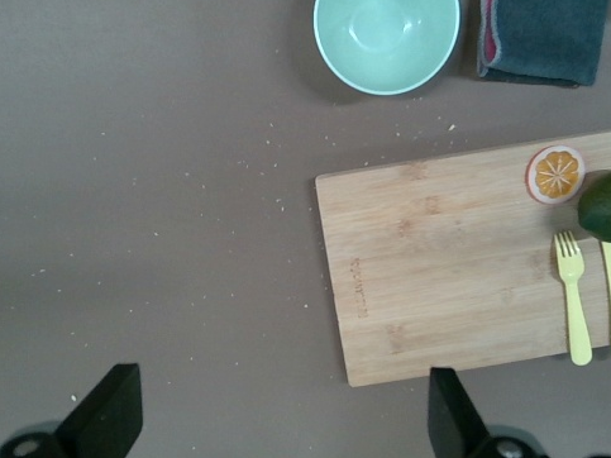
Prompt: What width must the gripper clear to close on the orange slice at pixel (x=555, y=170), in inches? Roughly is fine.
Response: The orange slice at pixel (x=555, y=170) is roughly 2 in across.

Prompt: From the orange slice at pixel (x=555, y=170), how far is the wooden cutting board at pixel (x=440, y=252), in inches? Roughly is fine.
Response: The segment joining the orange slice at pixel (x=555, y=170) and the wooden cutting board at pixel (x=440, y=252) has a length of 5 in.

